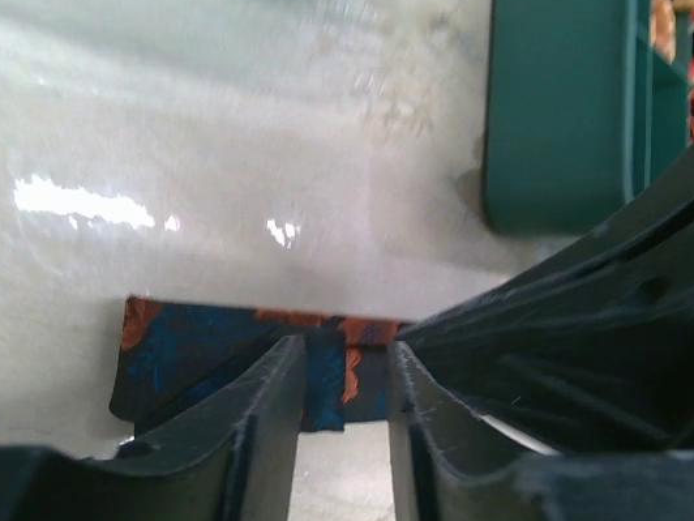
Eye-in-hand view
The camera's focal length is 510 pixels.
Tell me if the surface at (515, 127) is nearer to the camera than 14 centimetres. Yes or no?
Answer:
no
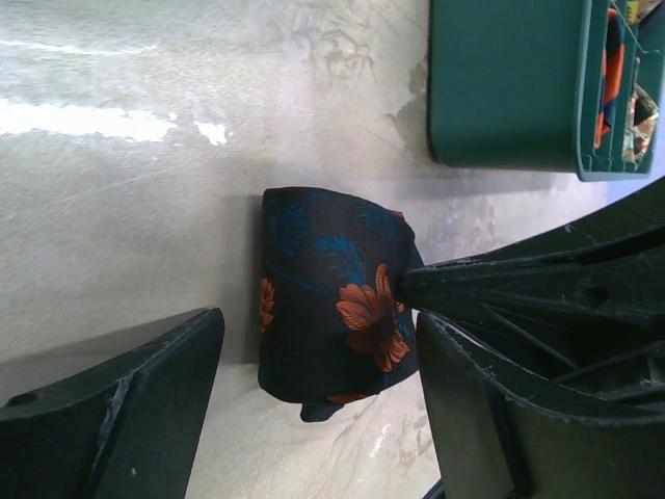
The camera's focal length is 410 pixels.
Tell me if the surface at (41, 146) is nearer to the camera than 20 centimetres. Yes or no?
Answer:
yes
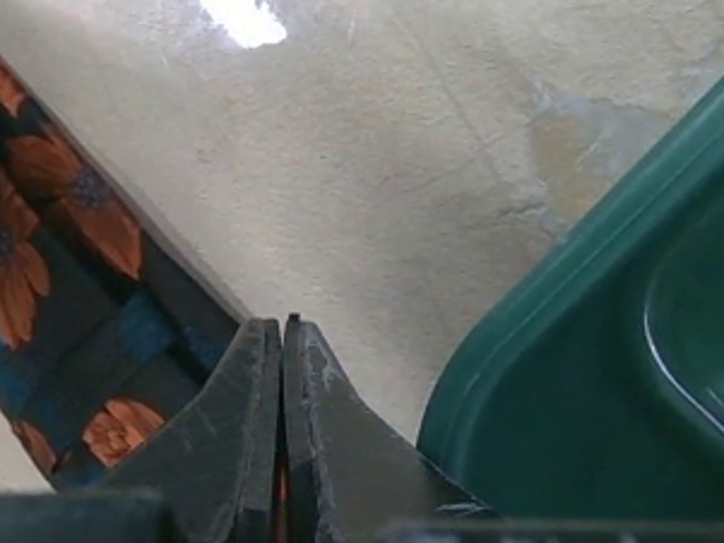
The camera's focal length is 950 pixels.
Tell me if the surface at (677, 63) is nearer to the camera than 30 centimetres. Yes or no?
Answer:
yes
